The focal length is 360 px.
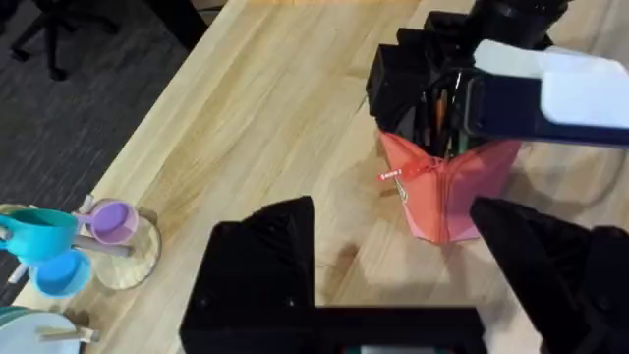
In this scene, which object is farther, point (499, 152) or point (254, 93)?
point (254, 93)

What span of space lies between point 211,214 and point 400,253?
253 millimetres

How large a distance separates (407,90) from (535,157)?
0.204 meters

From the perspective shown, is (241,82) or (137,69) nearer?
(241,82)

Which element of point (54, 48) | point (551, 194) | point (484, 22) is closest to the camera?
point (484, 22)

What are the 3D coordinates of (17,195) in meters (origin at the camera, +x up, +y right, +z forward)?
(-0.073, -1.476, 1.793)

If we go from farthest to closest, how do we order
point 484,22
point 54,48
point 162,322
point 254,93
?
1. point 54,48
2. point 254,93
3. point 162,322
4. point 484,22

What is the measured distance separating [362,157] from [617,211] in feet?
0.905

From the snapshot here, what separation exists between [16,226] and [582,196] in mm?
564

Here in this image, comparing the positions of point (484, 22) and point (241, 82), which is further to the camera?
point (241, 82)

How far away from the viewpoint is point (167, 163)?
537 mm

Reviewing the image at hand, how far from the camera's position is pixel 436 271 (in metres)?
0.395

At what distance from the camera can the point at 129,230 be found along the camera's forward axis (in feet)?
1.526

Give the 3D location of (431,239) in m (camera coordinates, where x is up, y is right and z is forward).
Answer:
(-0.062, 0.126, 0.376)

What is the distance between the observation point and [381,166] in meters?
0.452

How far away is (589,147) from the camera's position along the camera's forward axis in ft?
1.311

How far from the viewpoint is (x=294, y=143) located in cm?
49.5

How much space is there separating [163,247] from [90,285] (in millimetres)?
118

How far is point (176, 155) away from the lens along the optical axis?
53.8 centimetres

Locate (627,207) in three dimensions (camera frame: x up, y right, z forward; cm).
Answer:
(-2.8, 32.7, 37.1)

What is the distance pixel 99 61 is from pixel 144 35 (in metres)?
0.294

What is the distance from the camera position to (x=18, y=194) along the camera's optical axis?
179.3 cm

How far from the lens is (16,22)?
2325mm
